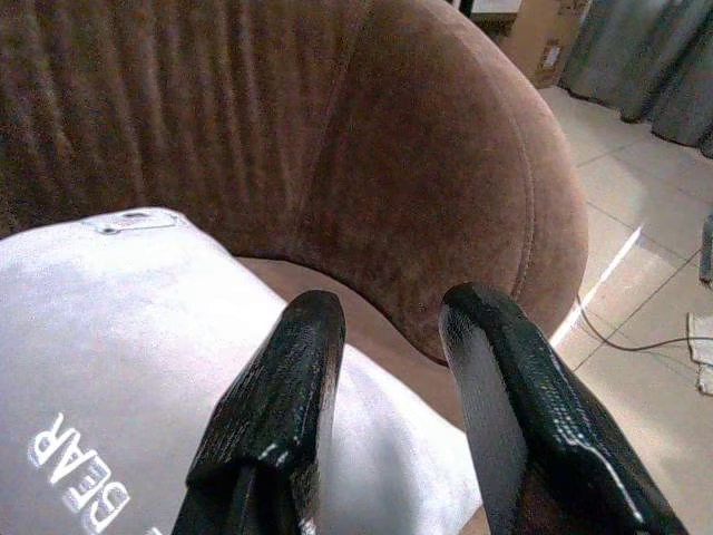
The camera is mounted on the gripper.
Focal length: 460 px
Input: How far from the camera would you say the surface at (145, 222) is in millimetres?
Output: 391
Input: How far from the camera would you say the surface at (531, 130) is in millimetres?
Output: 443
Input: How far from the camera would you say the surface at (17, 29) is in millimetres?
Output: 439
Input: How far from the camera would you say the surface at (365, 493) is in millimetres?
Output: 237
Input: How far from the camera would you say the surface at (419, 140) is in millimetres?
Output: 468
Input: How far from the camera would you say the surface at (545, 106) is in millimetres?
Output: 470
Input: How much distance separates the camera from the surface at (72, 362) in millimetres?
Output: 251
